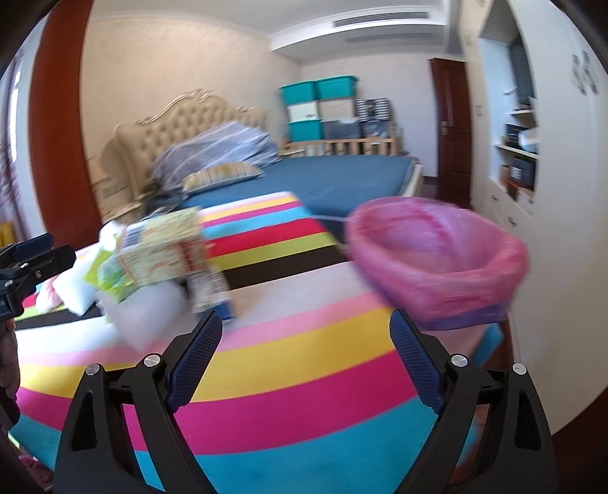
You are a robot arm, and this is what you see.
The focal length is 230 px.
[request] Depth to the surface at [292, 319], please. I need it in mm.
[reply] 206
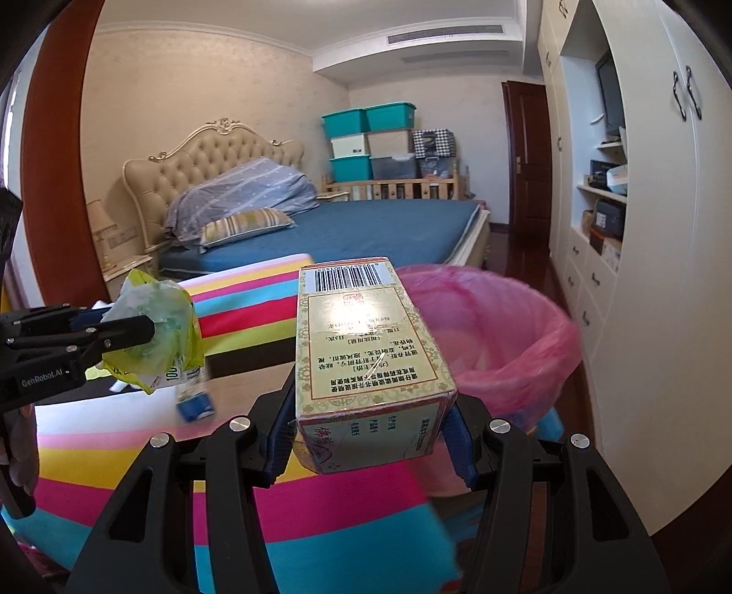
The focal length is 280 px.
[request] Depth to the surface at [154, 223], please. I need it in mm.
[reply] 1633
